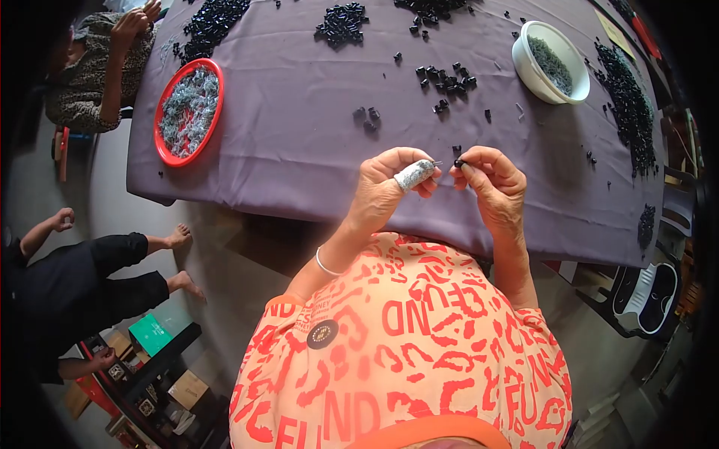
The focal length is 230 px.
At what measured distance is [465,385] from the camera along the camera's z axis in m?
0.135

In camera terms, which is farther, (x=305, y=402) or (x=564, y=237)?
(x=564, y=237)

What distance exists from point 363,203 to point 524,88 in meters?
0.367

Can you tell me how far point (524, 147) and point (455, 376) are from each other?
1.203 feet

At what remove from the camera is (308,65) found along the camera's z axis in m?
0.314

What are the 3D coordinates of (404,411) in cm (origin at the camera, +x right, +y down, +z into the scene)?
(3.5, 13.3, 12.8)

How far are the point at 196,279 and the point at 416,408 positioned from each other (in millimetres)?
1358

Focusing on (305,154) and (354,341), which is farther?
(305,154)

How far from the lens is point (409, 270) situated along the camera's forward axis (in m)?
0.279

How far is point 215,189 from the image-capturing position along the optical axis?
388 mm

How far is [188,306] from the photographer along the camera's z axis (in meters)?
1.172

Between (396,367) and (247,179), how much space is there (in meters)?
0.376

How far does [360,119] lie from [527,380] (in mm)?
399

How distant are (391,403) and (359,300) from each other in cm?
10.9

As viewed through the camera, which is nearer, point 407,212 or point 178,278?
point 407,212

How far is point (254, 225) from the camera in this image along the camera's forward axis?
2.040ft

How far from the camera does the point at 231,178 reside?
1.245ft

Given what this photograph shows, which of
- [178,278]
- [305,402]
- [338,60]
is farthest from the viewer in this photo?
[178,278]

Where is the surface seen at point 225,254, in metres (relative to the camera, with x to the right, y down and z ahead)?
(-0.647, 0.117, 1.009)

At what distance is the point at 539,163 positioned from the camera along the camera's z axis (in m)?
0.298

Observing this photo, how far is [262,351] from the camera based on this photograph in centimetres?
21.6

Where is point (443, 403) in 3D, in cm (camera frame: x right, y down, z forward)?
(6.4, 12.7, 12.5)

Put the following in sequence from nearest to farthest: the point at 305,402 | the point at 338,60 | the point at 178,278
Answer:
the point at 305,402 < the point at 338,60 < the point at 178,278
